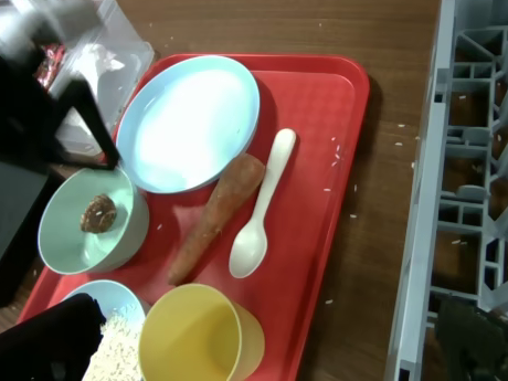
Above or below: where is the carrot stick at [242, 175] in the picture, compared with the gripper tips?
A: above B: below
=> A: above
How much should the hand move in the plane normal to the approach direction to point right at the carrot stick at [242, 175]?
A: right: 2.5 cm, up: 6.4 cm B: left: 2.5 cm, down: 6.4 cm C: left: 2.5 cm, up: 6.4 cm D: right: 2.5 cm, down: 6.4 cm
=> B: left: 2.5 cm, down: 6.4 cm
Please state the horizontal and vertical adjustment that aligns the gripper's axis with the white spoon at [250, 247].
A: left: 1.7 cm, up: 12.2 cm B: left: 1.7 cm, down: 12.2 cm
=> B: left: 1.7 cm, down: 12.2 cm
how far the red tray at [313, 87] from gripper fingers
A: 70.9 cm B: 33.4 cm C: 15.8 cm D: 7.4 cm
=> B: 33.4 cm
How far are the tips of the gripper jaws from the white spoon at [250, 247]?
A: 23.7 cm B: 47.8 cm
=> A: 23.7 cm
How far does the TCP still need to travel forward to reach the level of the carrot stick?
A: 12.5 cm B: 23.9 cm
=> B: 23.9 cm
